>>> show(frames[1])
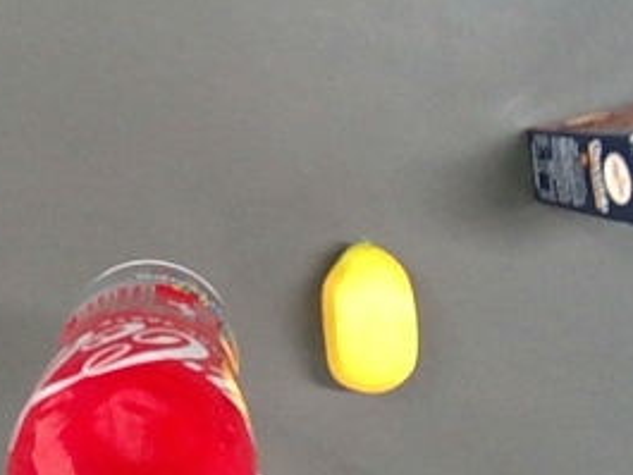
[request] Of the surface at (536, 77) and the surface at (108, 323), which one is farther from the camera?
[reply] surface at (536, 77)
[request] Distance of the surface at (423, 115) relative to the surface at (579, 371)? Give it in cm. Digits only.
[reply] 18.1
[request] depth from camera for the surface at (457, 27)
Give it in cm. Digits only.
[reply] 53.6
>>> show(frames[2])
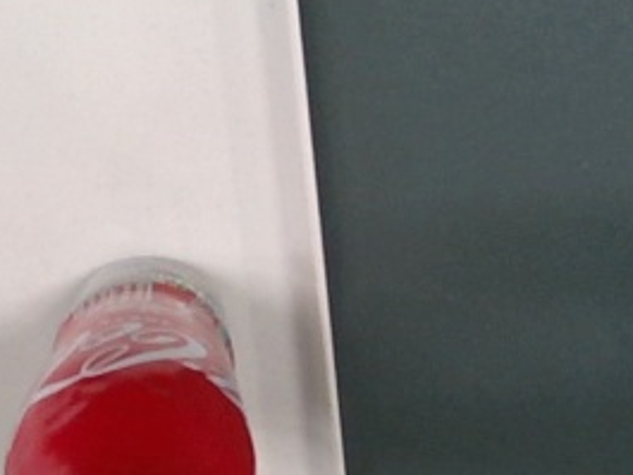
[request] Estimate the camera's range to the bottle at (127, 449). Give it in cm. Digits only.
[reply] 16.3
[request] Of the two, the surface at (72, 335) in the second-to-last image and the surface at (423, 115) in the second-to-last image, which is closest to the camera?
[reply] surface at (72, 335) in the second-to-last image
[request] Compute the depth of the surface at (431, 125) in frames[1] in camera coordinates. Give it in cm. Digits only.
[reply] 54.1
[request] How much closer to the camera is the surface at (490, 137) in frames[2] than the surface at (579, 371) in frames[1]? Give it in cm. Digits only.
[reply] 27.6
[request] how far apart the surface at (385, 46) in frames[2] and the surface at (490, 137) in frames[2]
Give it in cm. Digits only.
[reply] 4.4
